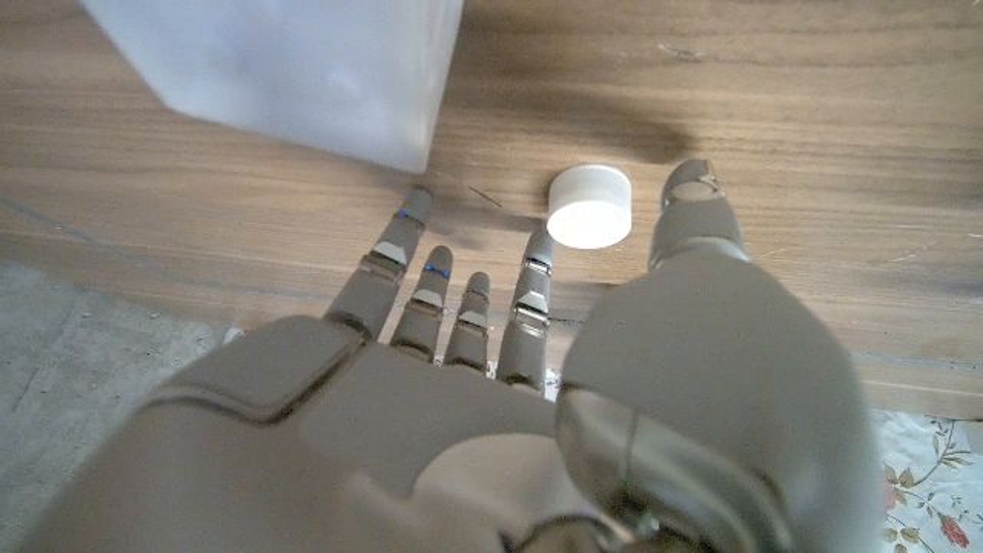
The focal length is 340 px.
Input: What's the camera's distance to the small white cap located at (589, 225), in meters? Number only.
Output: 0.15
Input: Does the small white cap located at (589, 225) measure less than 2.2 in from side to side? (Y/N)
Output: Y.
